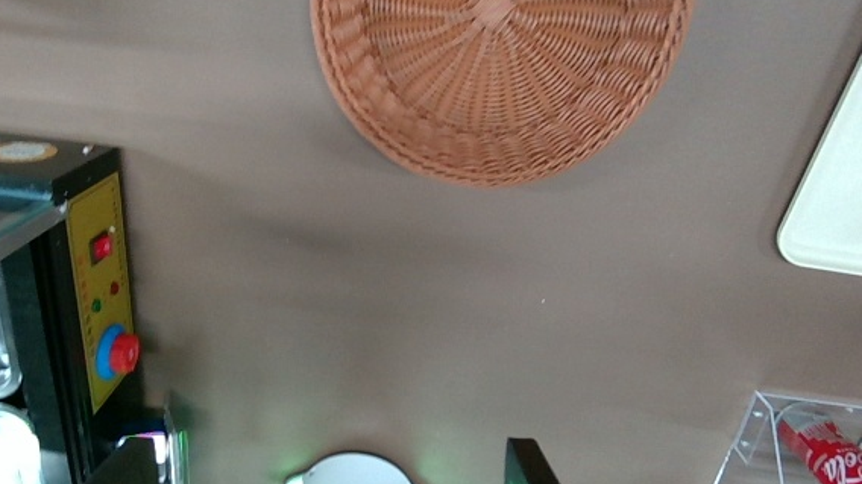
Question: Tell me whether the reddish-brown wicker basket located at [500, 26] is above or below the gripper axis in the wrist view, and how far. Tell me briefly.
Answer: Should be 191 mm up.

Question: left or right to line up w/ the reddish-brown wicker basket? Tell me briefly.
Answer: Right, judging by the image.

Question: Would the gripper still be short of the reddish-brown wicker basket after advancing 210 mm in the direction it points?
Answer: yes

